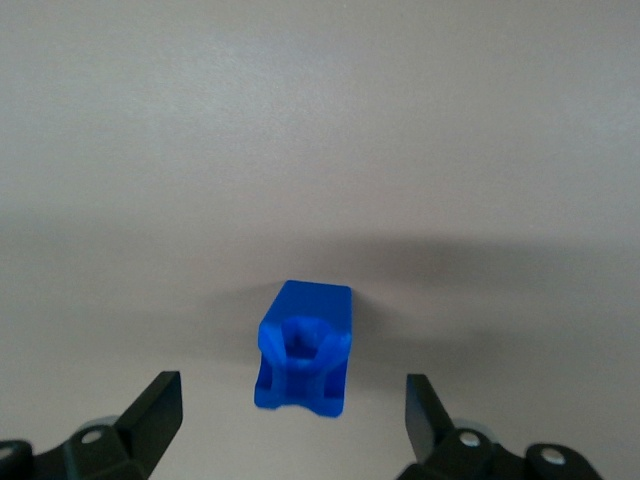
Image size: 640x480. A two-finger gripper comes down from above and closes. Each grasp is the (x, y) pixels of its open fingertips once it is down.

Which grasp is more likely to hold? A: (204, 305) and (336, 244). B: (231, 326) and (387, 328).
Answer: B

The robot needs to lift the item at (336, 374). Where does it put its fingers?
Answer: [[245, 343], [367, 357]]

